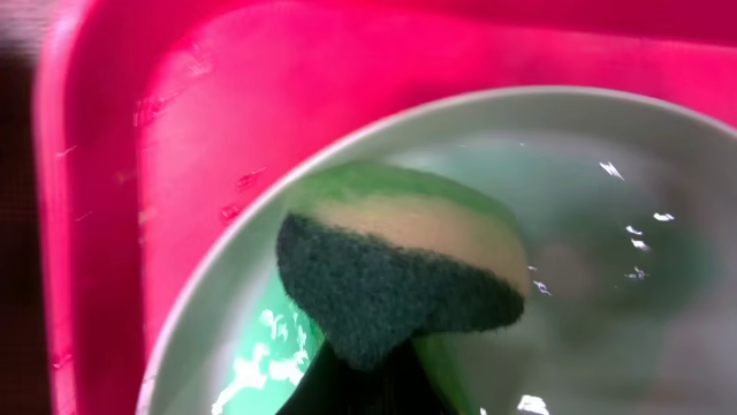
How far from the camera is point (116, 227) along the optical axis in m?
0.092

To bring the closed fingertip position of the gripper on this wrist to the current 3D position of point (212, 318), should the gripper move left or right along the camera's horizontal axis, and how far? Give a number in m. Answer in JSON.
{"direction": "left", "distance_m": 0.042}

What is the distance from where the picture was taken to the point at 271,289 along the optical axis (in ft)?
0.328

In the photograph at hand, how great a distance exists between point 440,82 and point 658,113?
0.180 feet

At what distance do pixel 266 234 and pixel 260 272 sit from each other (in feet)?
0.034

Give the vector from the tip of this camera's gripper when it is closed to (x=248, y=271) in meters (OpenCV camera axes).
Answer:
(-0.031, -0.017, 0.004)

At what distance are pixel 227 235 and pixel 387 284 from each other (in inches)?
1.83

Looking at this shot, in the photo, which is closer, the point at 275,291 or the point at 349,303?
the point at 349,303

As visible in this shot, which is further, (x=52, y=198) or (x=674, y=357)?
(x=674, y=357)

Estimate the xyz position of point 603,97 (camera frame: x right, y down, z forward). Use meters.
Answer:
(0.058, -0.027, 0.091)

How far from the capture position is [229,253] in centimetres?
9.8

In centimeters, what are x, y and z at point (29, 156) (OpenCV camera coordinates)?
(-8.7, -1.3, 9.5)

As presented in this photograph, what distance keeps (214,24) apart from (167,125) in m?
0.027

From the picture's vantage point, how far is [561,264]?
0.102 meters

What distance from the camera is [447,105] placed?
3.68 inches

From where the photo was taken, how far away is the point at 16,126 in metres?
0.093

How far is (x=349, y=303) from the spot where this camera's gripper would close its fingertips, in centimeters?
2.2

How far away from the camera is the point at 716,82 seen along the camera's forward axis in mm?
101

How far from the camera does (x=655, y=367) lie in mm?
108

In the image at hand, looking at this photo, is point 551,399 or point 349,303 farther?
point 551,399

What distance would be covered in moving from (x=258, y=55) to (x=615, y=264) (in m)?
0.109

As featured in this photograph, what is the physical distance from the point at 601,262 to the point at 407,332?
0.201 ft

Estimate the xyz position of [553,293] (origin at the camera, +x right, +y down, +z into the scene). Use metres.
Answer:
(0.051, 0.024, 0.104)

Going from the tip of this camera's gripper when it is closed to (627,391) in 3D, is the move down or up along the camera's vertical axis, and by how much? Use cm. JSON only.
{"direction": "down", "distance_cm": 2.1}

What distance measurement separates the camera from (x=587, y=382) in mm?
111
